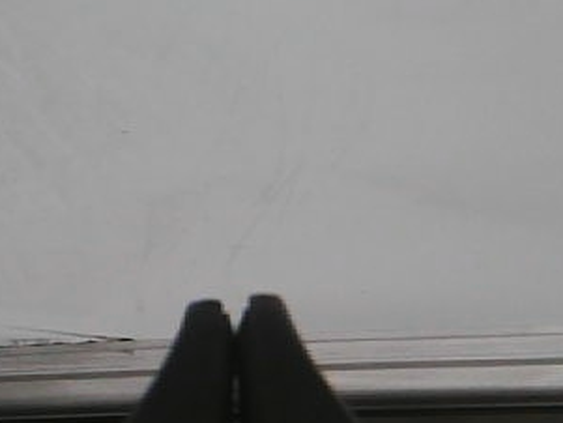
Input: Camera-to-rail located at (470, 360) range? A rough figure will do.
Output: 27 cm
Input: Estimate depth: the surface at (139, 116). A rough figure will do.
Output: 31 cm
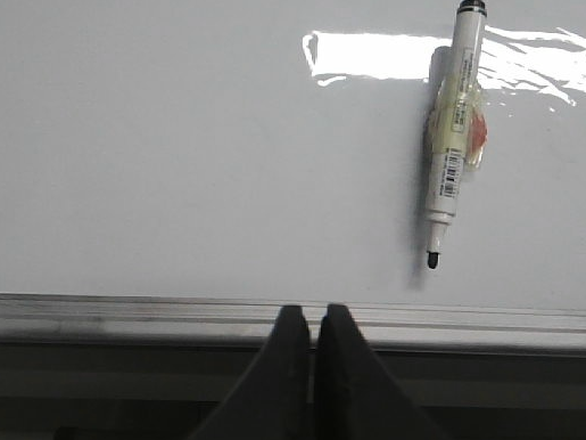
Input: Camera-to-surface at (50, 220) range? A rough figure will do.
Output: 28 cm
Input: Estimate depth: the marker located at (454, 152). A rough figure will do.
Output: 27 cm
